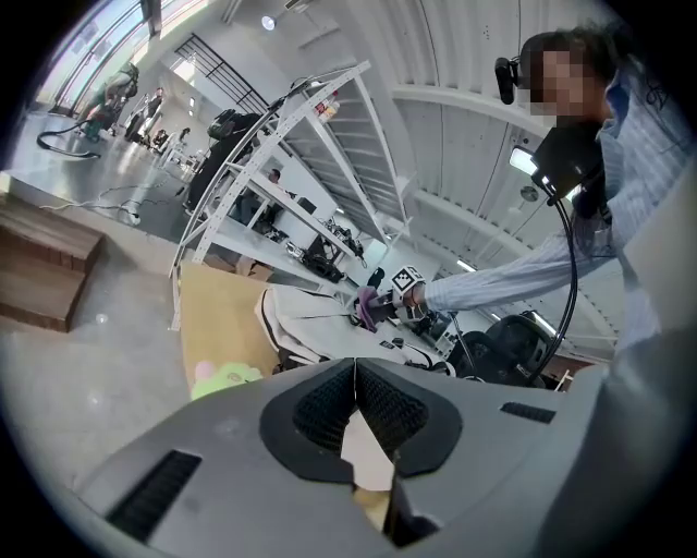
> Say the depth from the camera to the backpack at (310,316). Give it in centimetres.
The camera is 30.9 cm from the backpack at (310,316).
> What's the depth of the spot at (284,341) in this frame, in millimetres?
About 233 mm.
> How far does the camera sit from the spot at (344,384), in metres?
Somewhere near 0.089 m.
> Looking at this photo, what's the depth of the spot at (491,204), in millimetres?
About 1940 mm.
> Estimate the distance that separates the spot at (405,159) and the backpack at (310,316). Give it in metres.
About 2.934 m, straight-line.
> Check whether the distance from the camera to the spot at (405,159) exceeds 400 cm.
No.
